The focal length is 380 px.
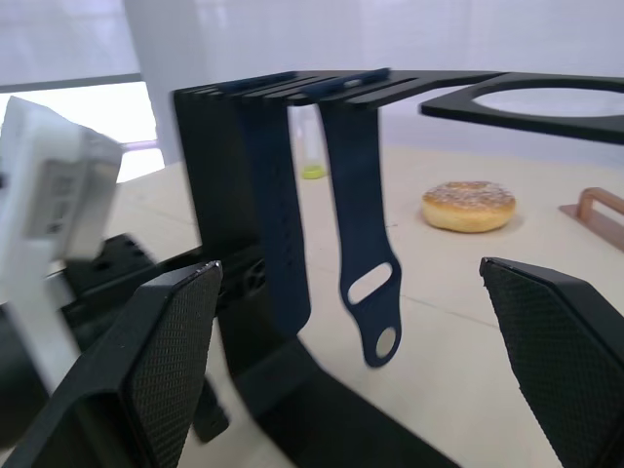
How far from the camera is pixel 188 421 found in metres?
0.078

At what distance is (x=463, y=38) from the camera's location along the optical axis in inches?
26.28

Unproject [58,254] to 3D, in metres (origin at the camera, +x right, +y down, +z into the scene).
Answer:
(-0.072, 0.006, 0.109)

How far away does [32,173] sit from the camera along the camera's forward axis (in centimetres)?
9.6

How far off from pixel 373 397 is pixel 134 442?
0.183 metres

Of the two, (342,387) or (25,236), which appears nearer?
(25,236)

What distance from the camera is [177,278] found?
0.083 m

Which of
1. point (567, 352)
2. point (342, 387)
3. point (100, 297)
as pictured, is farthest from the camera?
point (342, 387)

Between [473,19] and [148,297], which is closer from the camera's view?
[148,297]

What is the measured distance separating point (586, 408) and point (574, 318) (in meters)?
0.015

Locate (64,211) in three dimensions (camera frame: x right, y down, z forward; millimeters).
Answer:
(-68, -6, 106)

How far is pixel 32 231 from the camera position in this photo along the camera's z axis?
102 mm

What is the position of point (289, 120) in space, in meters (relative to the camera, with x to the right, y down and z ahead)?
(-0.007, -0.038, 0.131)

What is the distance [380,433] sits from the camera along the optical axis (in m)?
0.197

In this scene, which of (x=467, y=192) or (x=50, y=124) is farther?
(x=467, y=192)

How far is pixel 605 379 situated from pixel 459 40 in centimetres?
74.4

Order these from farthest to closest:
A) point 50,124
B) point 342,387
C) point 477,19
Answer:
1. point 477,19
2. point 342,387
3. point 50,124

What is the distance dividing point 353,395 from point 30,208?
0.601 ft

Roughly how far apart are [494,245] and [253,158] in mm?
308

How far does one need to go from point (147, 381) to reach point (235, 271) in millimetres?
101

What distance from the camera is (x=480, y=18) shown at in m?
0.644

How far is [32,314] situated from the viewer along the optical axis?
10.8 centimetres

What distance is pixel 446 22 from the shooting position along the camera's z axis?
0.671m
